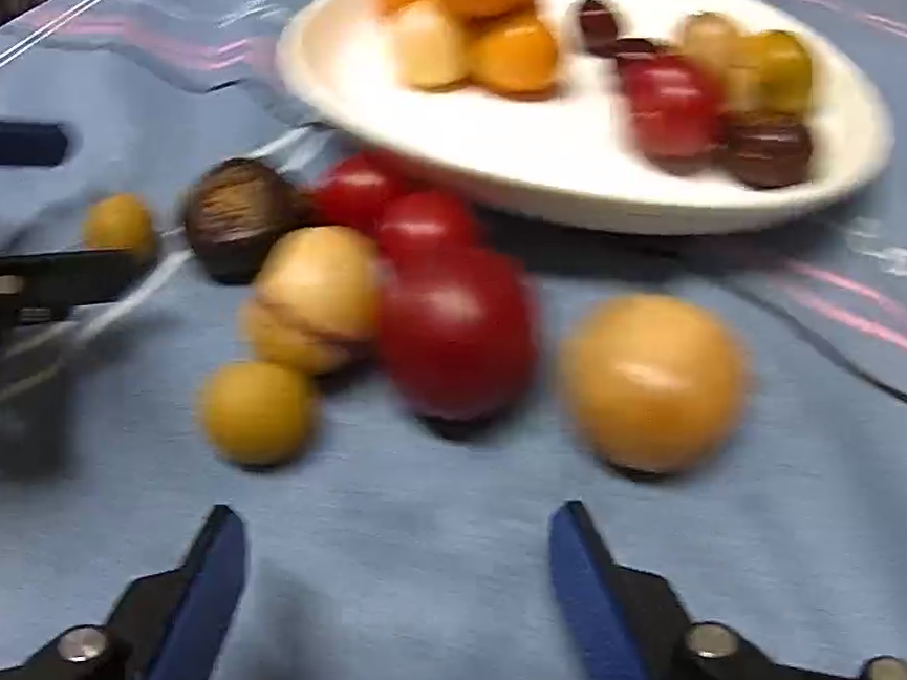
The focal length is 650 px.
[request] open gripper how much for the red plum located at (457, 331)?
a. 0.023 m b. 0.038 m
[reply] b
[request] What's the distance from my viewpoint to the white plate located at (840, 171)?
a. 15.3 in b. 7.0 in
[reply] b
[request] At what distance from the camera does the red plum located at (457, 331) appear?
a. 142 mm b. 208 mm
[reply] a
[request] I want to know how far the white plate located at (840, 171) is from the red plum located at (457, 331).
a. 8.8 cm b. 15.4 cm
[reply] b
